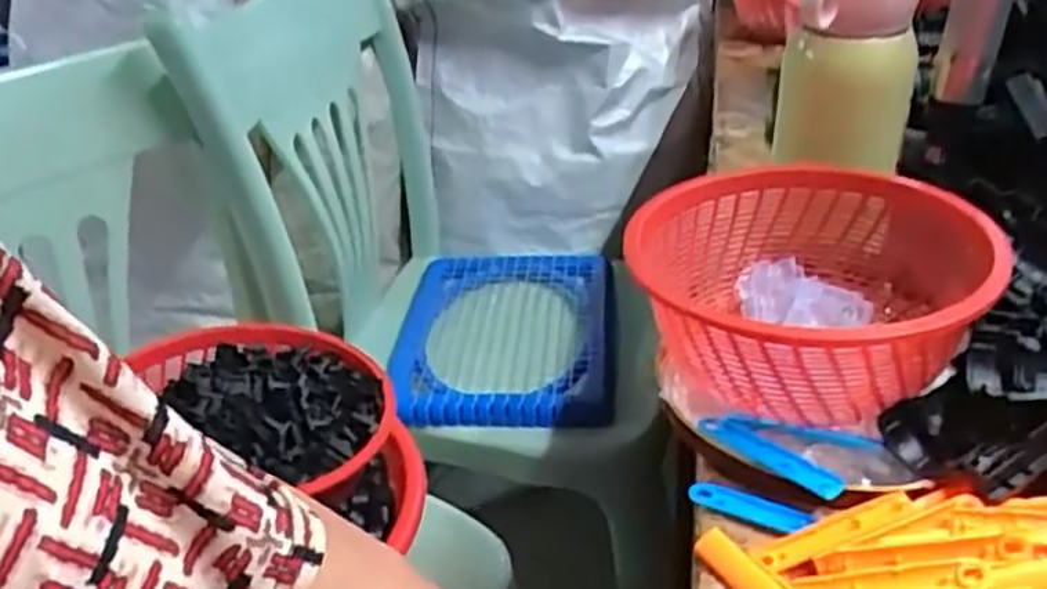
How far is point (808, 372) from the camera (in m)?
0.447
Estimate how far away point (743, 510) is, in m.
0.414
